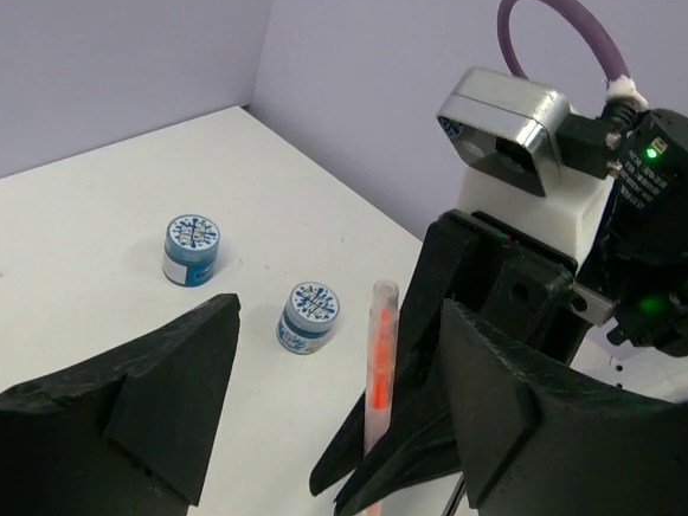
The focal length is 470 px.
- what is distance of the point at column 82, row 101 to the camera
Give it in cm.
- I'd estimate 65.1 cm.
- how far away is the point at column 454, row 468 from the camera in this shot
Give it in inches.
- That's 8.2 in.
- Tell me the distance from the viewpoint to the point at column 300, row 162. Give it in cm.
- 86.7 cm.
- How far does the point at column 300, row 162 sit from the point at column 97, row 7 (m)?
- Around 0.389 m.
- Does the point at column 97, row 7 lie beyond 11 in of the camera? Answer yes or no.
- Yes.
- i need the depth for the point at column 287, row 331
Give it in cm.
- It's about 57.2 cm away.
